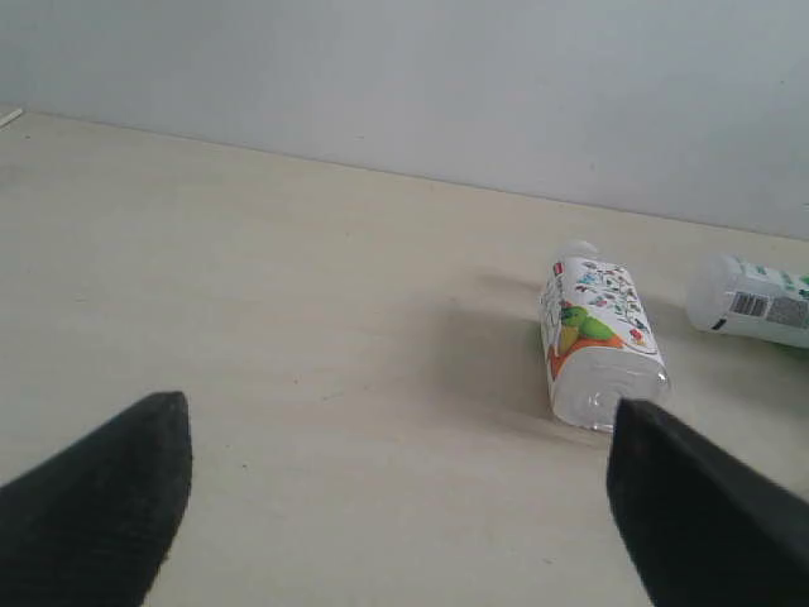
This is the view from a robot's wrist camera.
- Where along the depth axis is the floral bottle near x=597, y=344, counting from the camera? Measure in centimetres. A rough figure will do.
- Approximately 36 cm.
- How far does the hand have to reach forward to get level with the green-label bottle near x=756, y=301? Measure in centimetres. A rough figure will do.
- 34 cm.
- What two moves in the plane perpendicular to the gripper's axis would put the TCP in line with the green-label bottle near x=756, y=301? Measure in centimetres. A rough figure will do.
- You'd move 27 cm to the right and 11 cm down.
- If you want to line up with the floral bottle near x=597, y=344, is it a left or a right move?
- Right, no doubt.
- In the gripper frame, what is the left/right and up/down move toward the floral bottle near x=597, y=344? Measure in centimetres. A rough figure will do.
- To line the gripper up with the floral bottle near x=597, y=344 in its own frame, it should move 11 cm to the right and 9 cm down.
